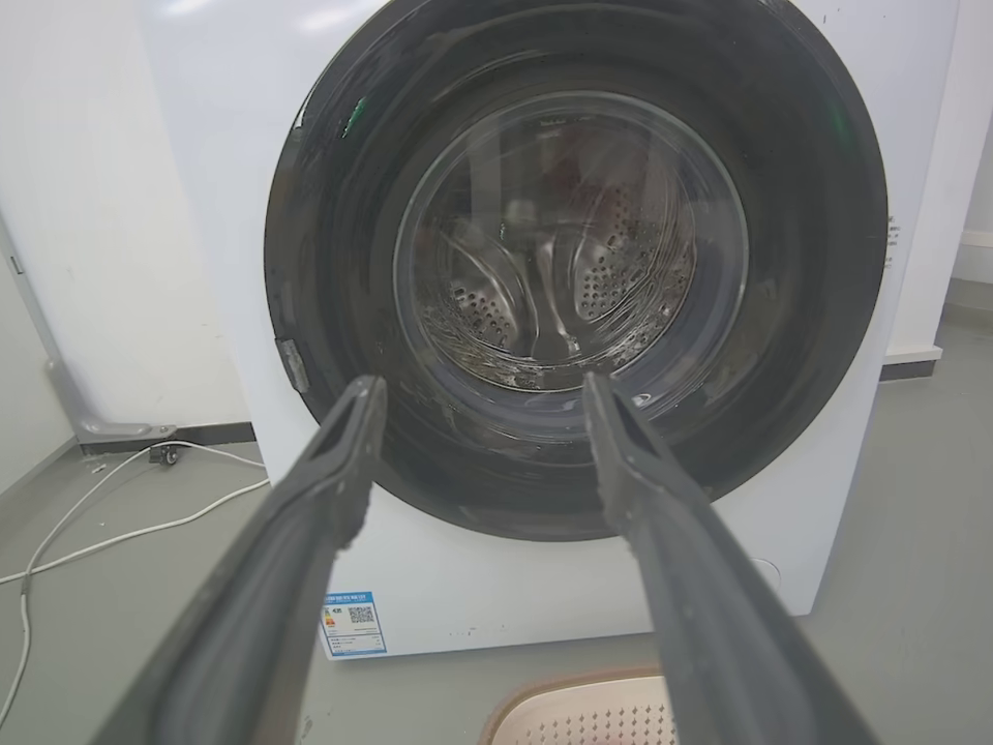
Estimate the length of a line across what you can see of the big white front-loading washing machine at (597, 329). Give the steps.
True size ~ 59.2 cm
Opposite edges: (228, 329), (889, 329)
Size in the image = 889 - 228 = 661 px
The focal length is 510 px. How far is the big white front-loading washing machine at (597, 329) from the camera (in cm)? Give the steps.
Depth = focal length * true size / size in the image = 510 * 59.2 / 661 = 45.7 cm
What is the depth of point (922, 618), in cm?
63.0
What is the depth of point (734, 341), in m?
0.45
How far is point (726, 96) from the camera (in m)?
0.35
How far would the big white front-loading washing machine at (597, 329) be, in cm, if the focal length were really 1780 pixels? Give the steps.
Depth = focal length * true size / size in the image = 1780 * 59.2 / 661 = 159.4 cm
